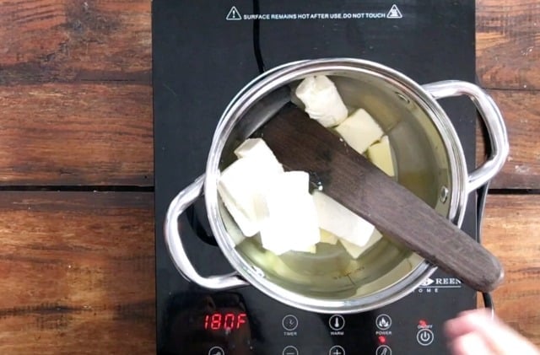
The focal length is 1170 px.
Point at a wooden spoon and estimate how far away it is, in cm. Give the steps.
Pixel: (377, 197)
Endpoints: (269, 120), (499, 283)
Size in the image = √((499 - 269)² + (283 - 120)²) = 282 px
Physical size ≈ 22.0 cm
Depth = focal length · physical size / size in the image = 1170 · 22.0 / 282 = 91.3 cm
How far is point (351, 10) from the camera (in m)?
0.96
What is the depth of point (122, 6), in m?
1.00
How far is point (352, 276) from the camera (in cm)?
95.4
